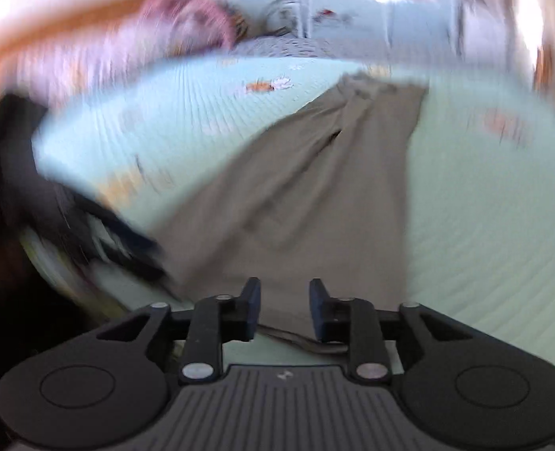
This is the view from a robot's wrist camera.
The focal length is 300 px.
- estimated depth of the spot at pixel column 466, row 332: 7 cm.
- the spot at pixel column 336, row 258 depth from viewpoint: 24 cm.
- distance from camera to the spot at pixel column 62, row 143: 66 cm.
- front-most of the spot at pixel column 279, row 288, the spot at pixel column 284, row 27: The spot at pixel column 279, row 288.
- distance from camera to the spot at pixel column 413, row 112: 44 cm.
